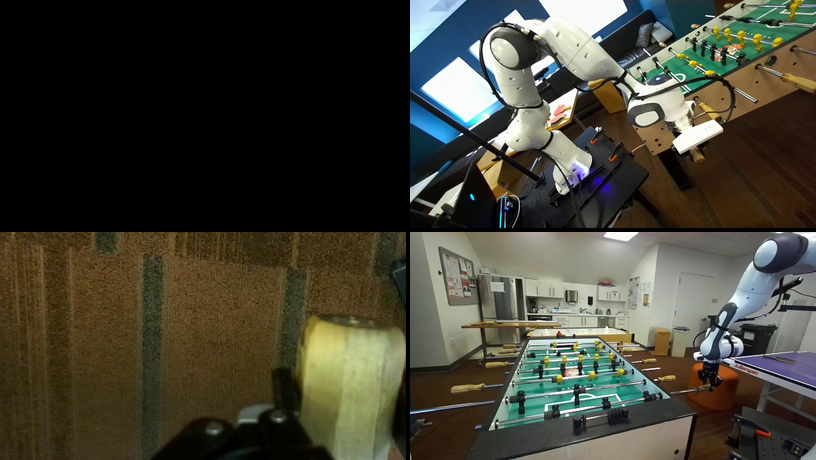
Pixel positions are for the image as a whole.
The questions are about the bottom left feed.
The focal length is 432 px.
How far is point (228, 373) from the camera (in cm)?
106.3
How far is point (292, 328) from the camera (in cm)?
103.4
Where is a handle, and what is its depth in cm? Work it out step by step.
Location: (353, 366)
Opposite edges: (300, 393), (394, 410)
Apparent span = sqrt((394 - 300)^2 + (410 - 393)^2) = 96 px
Real span: about 3.2 cm
Distance from the camera = focal length * real span / apparent span = 432 * 3.2 / 96 = 14.4 cm
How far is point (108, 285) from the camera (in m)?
1.016
